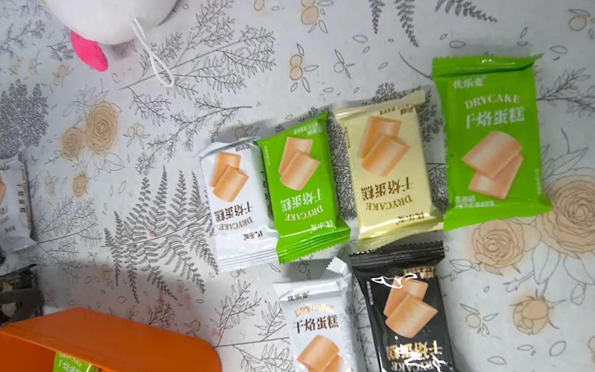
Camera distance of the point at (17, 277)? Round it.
The camera is 34 cm from the point at (17, 277).

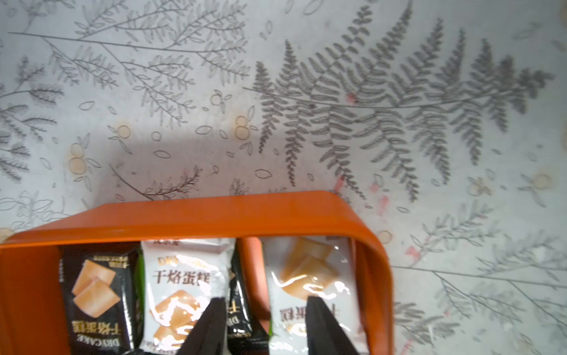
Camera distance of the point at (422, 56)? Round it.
The camera is 13 cm from the point at (422, 56).

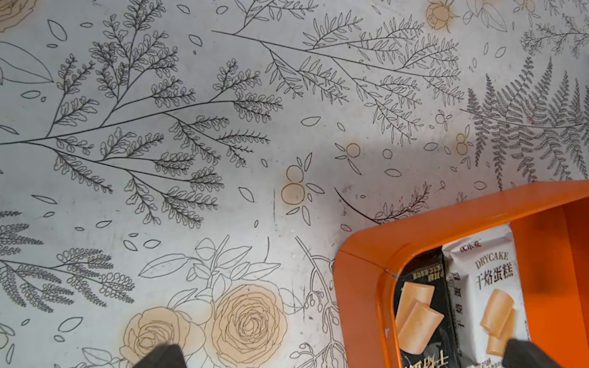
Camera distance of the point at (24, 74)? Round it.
The camera is 16 cm from the point at (24, 74).

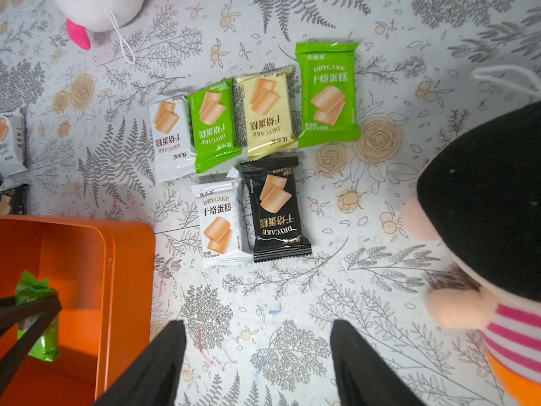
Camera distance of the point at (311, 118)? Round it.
The camera is 20 cm from the point at (311, 118).

